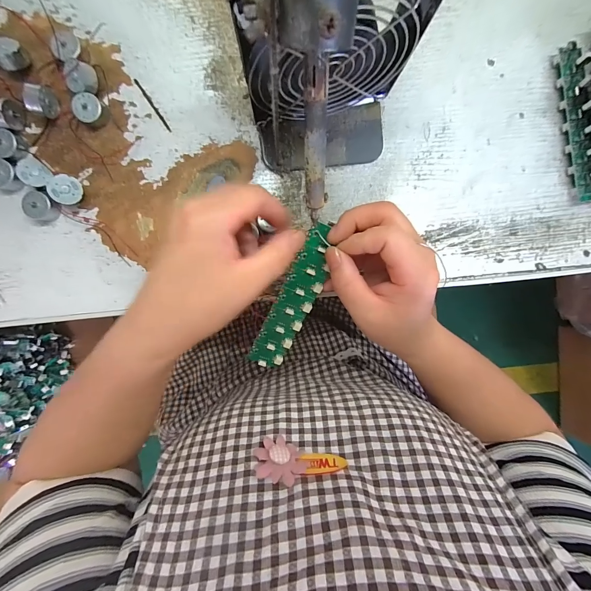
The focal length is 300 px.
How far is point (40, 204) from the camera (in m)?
0.25
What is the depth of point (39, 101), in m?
0.24
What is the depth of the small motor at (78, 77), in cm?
25.1
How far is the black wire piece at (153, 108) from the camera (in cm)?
26.2
